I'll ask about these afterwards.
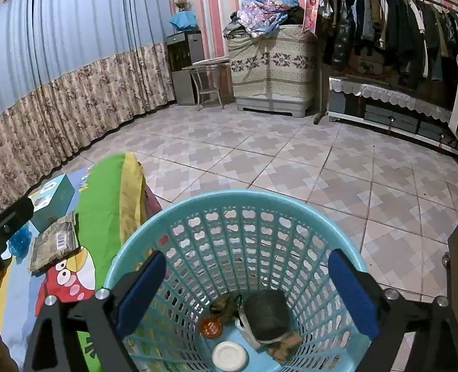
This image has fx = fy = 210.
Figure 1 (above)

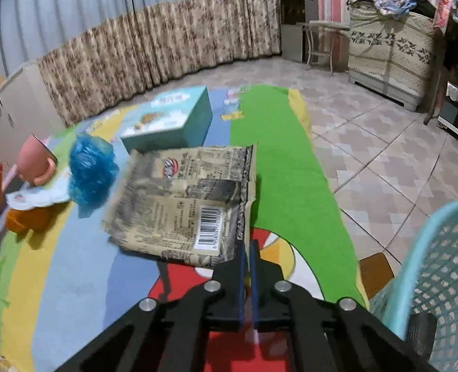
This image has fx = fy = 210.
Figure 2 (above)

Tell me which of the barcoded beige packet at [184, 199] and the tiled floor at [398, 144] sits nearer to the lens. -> the barcoded beige packet
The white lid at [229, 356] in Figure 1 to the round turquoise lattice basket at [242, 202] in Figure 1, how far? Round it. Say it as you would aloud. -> ten inches
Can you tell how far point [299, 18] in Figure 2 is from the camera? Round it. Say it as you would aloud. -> seventy inches
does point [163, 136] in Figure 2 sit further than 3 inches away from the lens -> yes
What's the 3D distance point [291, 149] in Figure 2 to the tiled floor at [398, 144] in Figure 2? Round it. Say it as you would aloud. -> forty-six inches
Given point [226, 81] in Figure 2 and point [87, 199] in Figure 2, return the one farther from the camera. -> point [226, 81] in Figure 2
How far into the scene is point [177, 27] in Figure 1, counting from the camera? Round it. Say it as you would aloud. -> eighty-two inches
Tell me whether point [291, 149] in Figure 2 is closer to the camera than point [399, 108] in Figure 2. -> yes
